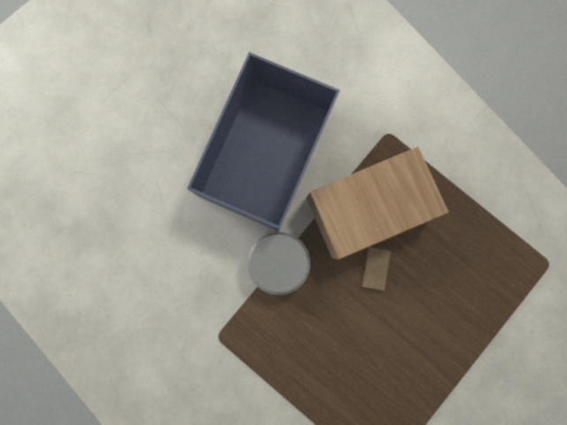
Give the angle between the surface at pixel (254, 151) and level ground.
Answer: about 0 deg
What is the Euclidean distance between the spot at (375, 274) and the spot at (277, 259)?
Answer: about 14 cm
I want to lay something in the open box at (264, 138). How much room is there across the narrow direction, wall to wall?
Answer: about 12 cm
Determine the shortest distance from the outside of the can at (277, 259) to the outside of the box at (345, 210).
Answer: about 3 cm
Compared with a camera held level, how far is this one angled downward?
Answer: about 85 deg
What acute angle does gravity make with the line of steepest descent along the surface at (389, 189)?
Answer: about 90 deg
